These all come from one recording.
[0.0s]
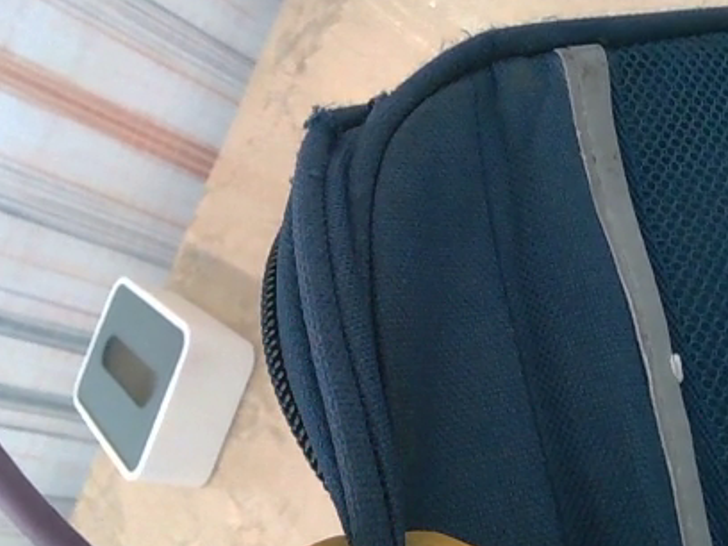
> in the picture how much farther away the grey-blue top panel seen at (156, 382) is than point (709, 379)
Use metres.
0.401 m
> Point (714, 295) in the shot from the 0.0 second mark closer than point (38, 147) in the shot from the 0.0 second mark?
yes
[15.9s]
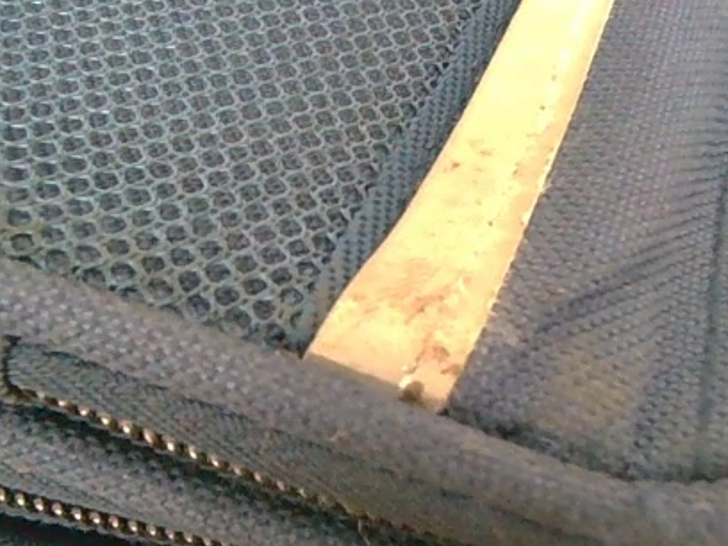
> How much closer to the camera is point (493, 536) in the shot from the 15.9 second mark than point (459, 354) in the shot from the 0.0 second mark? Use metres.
0.064 m
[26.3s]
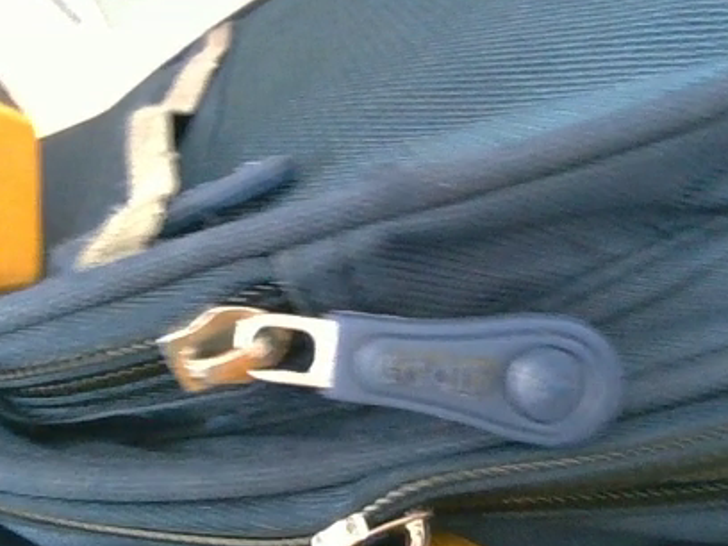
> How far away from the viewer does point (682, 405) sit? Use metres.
0.081 m
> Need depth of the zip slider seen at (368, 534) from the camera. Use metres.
0.077 m
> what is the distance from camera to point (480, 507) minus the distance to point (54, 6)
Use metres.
-0.512 m
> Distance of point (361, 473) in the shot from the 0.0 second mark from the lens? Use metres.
0.080 m
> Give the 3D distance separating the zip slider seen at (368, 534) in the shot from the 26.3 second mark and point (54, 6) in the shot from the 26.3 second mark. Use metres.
0.626 m
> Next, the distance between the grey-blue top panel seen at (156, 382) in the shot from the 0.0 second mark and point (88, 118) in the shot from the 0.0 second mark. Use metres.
0.271 m
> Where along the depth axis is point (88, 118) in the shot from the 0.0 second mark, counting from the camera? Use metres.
0.652 m
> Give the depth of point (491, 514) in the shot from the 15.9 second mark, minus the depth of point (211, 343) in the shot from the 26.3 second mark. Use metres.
-0.022 m
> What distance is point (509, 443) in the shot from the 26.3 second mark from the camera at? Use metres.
0.078 m
